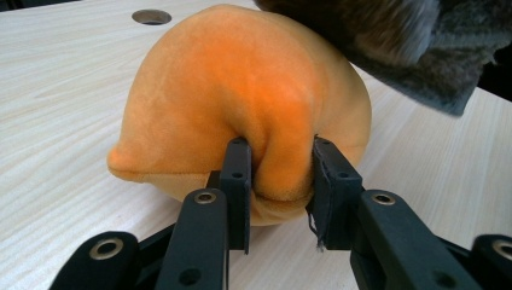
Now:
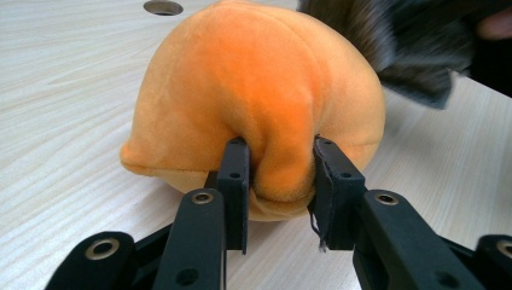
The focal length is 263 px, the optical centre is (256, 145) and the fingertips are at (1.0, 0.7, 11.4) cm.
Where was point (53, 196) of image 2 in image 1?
[37, 210]
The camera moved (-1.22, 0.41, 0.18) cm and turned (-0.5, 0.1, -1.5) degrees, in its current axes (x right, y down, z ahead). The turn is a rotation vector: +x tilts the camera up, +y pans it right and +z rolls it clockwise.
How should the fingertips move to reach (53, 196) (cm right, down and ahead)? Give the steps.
In image 1: (37, 210)
Lens distortion: small
Corrected for the turn = (37, 210) rotated by (0.5, -0.1, 1.5) degrees = (35, 202)
Shift in x = 35 - 53 = -18 px
Pixels from centre = 35 - 256 = -221 px
Depth = (focal length · move right - pixels from centre · move ahead) / shift = (263 · (-1.22) - (-221) · 0.18) / (-18) = (-320.86 - (-39.78)) / (-18) = -281.08 / (-18) = 15.6 cm
Right of the camera ≈ -12.2 cm
Down from the camera ≈ 3.1 cm
From the fingertips = (right, down, depth) - fingertips = (-12.2, 3.1, 15.6) - (1.0, 0.7, 11.4) = (-13.2, 2.4, 4.2) cm
Would the fingertips close on that exact spot? no
